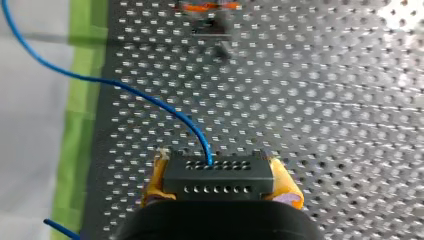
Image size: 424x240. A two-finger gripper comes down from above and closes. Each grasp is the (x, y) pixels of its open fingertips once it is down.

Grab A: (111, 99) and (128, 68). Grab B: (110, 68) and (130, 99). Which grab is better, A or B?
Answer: A

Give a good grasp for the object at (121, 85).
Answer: [[114, 95], [120, 71]]

